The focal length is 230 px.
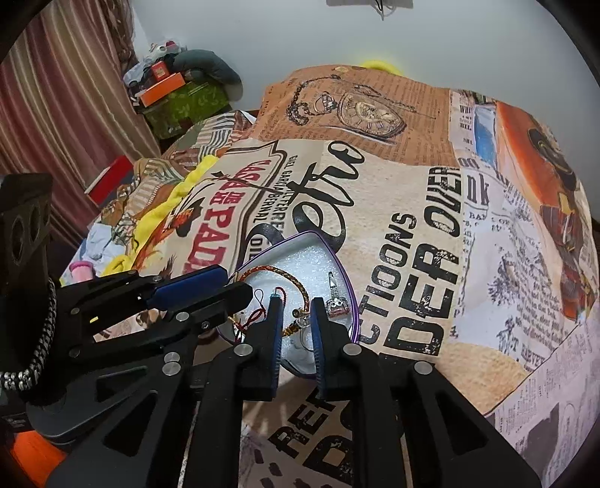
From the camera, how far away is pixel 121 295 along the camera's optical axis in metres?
0.11

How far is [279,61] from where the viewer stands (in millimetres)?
1017

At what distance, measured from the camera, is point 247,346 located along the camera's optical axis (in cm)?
7.7

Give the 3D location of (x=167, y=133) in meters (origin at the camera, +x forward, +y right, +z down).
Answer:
(1.286, -0.856, -0.786)

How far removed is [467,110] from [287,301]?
577 mm

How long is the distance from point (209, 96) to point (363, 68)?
1192mm

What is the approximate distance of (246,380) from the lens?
0.212 ft

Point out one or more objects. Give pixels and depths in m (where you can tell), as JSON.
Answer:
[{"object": "braided brown bracelet", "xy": [287, 276]}, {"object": "heart-shaped purple tin", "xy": [344, 279], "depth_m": 0.147}, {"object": "curtain", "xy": [49, 113]}, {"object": "silver pendant", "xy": [335, 300], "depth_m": 0.146}]

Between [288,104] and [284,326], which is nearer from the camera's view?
[284,326]

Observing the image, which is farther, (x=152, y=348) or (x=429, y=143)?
(x=429, y=143)

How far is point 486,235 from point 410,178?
0.362 ft

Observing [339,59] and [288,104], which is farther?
[339,59]

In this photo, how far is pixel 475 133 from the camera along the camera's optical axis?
32.5 cm

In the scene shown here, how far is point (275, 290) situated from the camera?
16.1cm

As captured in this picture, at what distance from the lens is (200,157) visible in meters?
0.78

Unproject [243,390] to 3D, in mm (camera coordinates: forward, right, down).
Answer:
(62, -15, 44)

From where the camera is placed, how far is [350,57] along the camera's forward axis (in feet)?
2.81
